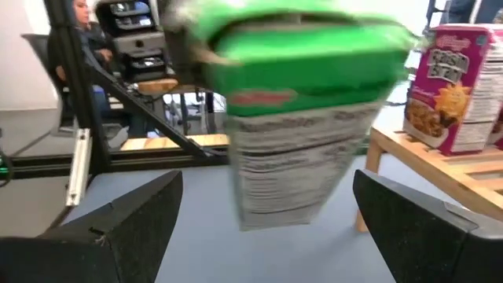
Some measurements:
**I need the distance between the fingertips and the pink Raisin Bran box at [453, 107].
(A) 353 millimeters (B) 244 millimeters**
(B)

